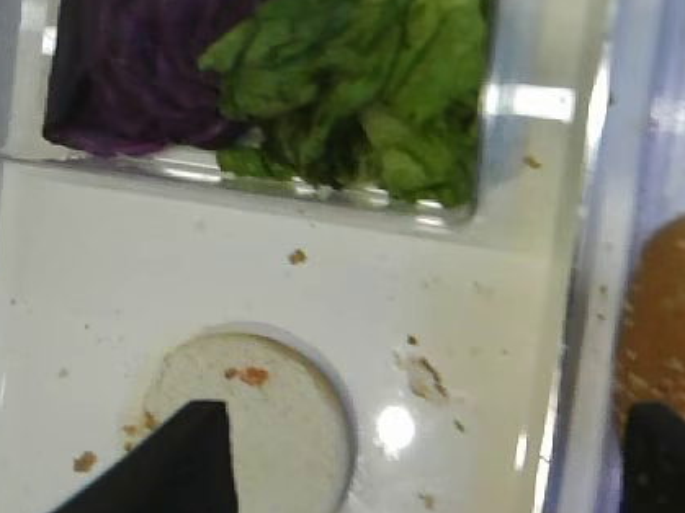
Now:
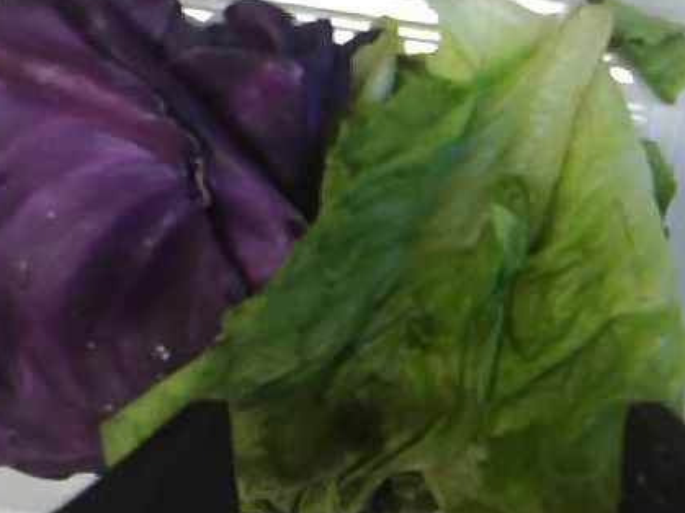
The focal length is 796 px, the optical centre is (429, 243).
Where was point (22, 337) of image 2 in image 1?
[159, 37]
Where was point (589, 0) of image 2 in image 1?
out of view
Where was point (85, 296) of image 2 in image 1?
[190, 12]
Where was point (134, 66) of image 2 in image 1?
out of view
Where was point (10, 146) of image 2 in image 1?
out of view
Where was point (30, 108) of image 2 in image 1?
out of view
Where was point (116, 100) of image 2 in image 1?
out of view
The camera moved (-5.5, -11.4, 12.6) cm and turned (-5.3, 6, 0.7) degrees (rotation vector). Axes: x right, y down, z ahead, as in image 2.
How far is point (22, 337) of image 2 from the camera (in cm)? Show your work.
Match in image 1: (159, 37)
Lens distortion: small
With the camera's turn undone = (159, 37) rotated by (5.3, -6, -0.7) degrees = (49, -51)
Shift in y = -51 - 337 = -388 px
Pixels from centre = -51 - 243 = -294 px
Depth = (focal length * move down - pixels from centre * move ahead) / shift = (796 * (-11.4) - (-294) * 12.6) / (-388) = (-9074.4 - (-3704.4)) / (-388) = -5370 / (-388) = 13.8 cm
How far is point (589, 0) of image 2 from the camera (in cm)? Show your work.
Match in image 1: out of view, so can't triangulate
Depth by eye ~ 15.0 cm
